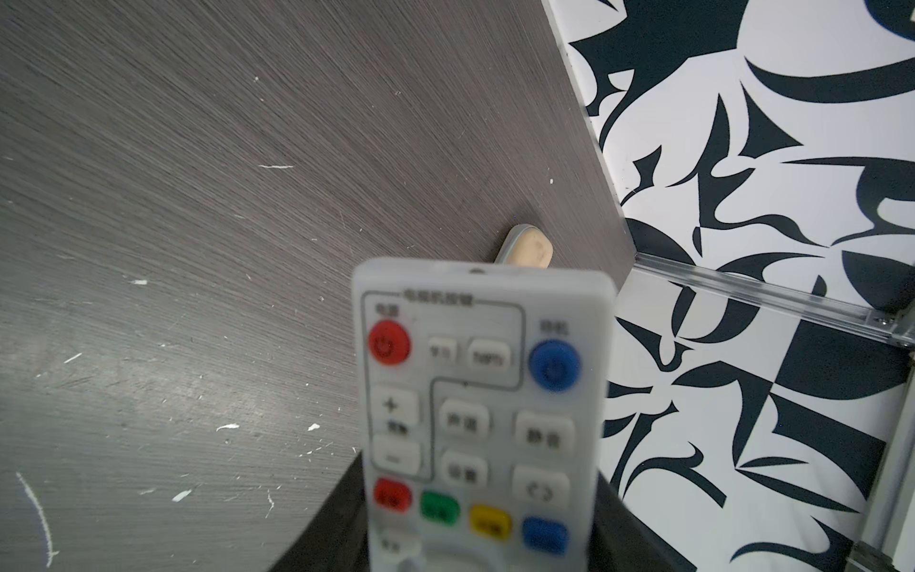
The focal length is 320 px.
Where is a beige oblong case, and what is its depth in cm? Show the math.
Position in the image: (529, 250)
Edges: (503, 242), (553, 249)
Span in the image = √((553 - 503)² + (249 - 242)²) = 50 px
Physical span ≈ 7.2 cm
Distance from the camera = focal length · physical span / span in the image = 320 · 7.2 / 50 = 46.1 cm
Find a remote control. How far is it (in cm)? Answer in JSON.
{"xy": [480, 421], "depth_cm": 6.5}
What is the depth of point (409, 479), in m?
0.072
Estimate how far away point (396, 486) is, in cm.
7.2
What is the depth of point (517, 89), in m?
0.391
